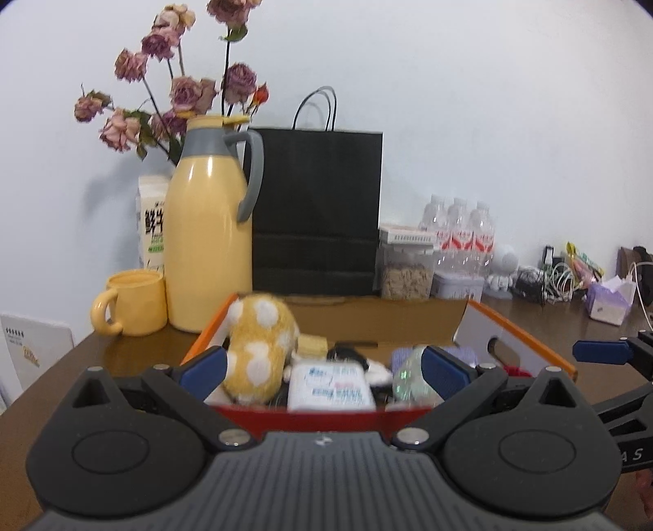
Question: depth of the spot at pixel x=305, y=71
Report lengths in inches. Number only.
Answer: 22.6

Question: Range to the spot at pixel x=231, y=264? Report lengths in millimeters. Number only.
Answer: 413

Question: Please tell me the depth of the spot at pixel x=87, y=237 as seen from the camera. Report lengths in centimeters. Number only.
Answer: 60.5

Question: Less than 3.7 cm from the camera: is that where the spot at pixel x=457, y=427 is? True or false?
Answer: false

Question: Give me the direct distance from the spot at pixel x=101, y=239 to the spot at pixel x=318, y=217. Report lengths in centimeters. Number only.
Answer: 55.3

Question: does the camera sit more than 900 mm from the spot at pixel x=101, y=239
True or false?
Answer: false

